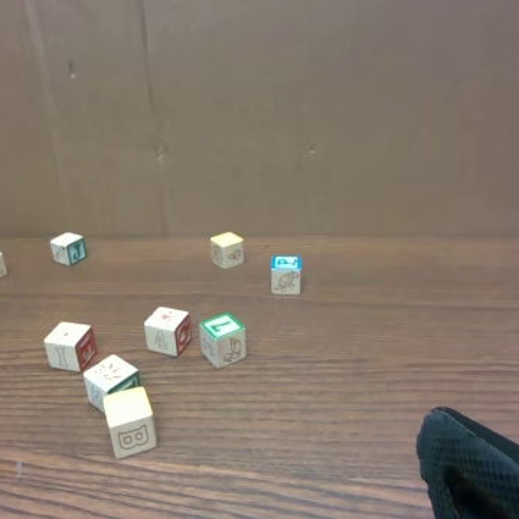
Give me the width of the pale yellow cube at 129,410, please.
Roughly 0.030 meters.
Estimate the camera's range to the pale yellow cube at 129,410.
That's 0.313 meters.
